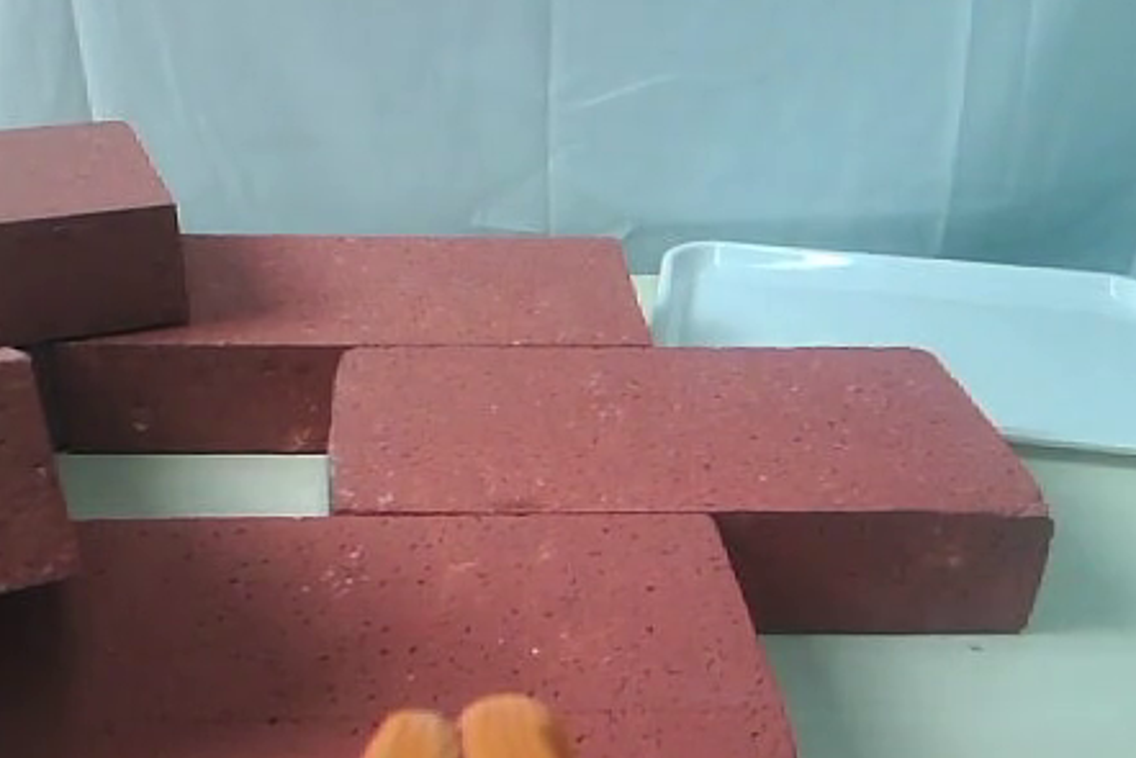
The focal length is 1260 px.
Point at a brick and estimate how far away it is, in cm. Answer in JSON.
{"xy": [875, 510], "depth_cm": 40.6}
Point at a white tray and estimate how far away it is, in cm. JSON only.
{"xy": [1075, 361], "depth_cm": 60.9}
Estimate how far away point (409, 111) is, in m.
0.668
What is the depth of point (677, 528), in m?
0.393
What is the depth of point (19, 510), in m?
0.294
